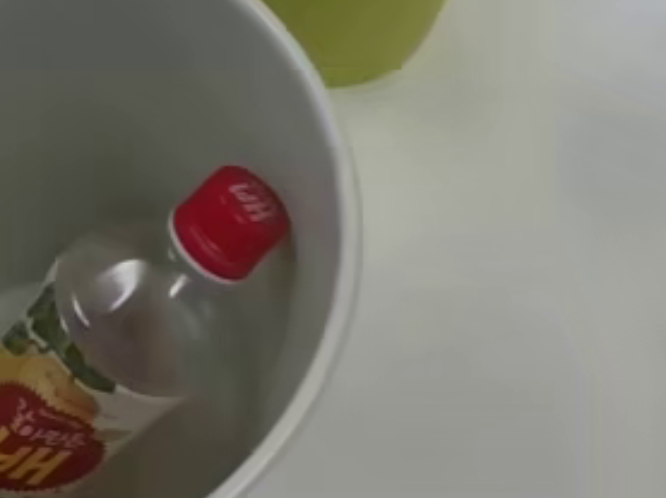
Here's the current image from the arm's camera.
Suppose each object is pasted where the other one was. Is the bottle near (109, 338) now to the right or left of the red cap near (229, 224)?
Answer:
right
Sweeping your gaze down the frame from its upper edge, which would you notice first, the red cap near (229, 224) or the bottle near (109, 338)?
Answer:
the red cap
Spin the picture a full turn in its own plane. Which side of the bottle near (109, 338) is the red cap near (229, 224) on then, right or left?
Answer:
right
